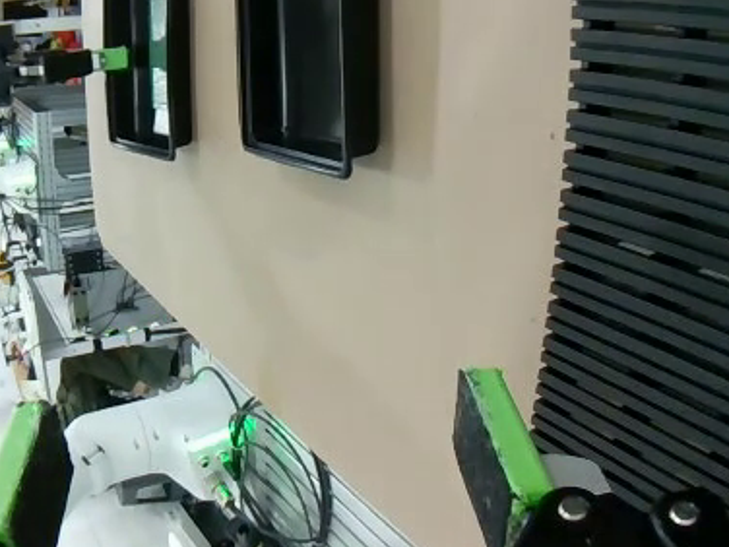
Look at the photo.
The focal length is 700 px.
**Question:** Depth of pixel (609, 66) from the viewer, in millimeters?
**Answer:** around 247 mm

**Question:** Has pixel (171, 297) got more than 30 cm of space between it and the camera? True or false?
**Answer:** true

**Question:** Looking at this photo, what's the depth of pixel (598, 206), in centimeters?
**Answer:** around 25.9 cm

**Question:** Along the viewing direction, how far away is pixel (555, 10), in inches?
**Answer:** around 11.0 in

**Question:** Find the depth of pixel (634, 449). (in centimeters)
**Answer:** around 26.4 cm

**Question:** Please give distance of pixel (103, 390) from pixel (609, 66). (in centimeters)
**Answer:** around 307.2 cm

